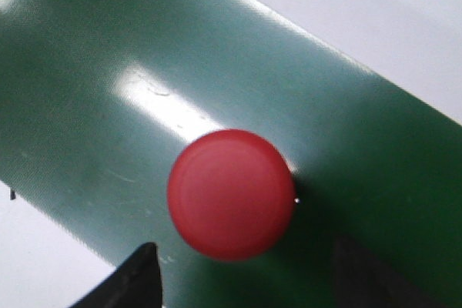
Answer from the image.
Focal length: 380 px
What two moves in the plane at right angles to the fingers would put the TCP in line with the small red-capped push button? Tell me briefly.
About 0.2 inches left and 1.0 inches up.
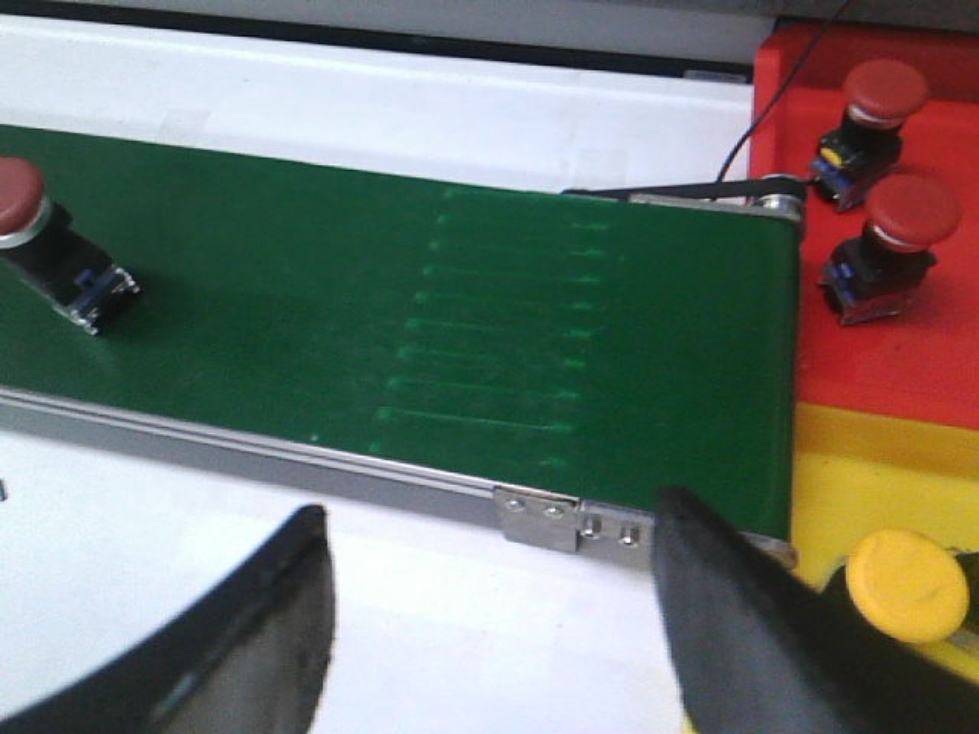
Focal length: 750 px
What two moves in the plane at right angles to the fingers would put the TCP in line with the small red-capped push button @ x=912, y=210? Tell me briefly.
About 7.2 inches right and 0.4 inches up.
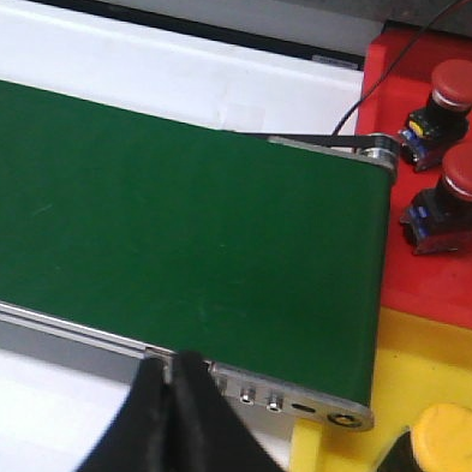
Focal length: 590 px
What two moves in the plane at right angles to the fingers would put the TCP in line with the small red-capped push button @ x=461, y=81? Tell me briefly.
About 7.4 inches right and 1.3 inches up.
